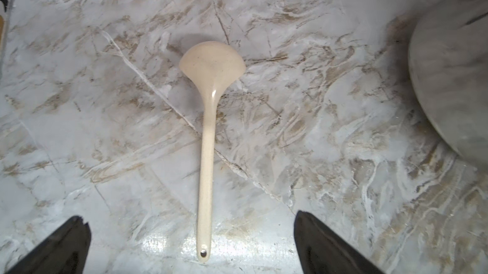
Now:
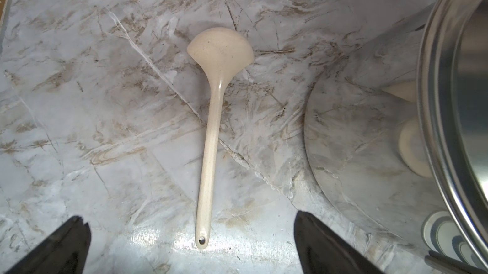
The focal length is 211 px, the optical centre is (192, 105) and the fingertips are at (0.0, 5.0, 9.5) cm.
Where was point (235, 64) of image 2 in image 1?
[226, 77]
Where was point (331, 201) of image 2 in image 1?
[331, 207]
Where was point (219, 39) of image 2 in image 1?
[209, 53]
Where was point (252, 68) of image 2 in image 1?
[245, 77]
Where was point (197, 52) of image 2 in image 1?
[187, 68]
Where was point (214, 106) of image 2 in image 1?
[208, 120]
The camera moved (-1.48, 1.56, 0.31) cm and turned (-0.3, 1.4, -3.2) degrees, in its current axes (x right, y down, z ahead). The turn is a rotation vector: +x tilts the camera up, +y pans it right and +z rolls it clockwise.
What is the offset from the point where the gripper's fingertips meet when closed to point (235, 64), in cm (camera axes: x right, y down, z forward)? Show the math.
Same point in image 1: (226, 77)
Lens distortion: small
Without the rotation = (226, 77) rotated by (0.3, -1.4, 3.2) degrees = (222, 78)
Disparity in y = 78 - 64 = 14 px
Pixels from centre = 78 - 105 = -27 px
Depth = (focal length · move down - pixels from centre · move ahead) / disparity = (211 · 1.56 - (-27) · 0.31) / 14 = (329.16 - (-8.37)) / 14 = 337.53 / 14 = 24.1 cm
Right of the camera ≈ 5.0 cm
Down from the camera ≈ -4.4 cm
From the fingertips = (right, down, depth) - fingertips = (5.0, -4.4, 24.1) - (0.0, 5.0, 9.5) = (5.0, -9.4, 14.6) cm
Would closing now pinch that exact spot? no
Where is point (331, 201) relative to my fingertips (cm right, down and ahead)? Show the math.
Same point in image 1: (331, 207)
Lens distortion: small
Without the rotation = (331, 207) rotated by (0.3, -1.4, 3.2) degrees = (318, 211)
Disparity in x = 318 - 331 = -13 px
Pixels from centre = 318 - 192 = 126 px
Depth = (focal length · move right - pixels from centre · move ahead) / disparity = (211 · (-1.48) - 126 · 0.31) / (-13) = (-312.28 - 39.06) / (-13) = -351.34 / (-13) = 27.0 cm
Right of the camera ≈ 17.8 cm
Down from the camera ≈ 11.5 cm
From the fingertips = (right, down, depth) - fingertips = (17.8, 11.5, 27.0) - (0.0, 5.0, 9.5) = (17.8, 6.5, 17.5) cm
Would closing now pinch that exact spot? no
